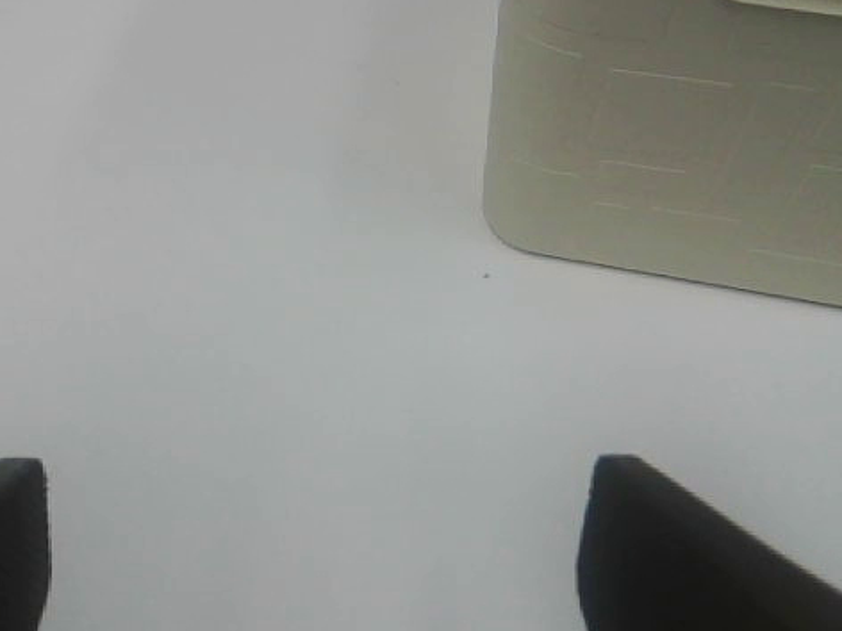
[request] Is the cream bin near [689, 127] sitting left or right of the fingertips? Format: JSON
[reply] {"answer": "right"}
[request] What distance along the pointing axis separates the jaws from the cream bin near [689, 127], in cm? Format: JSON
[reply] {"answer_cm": 26.4}
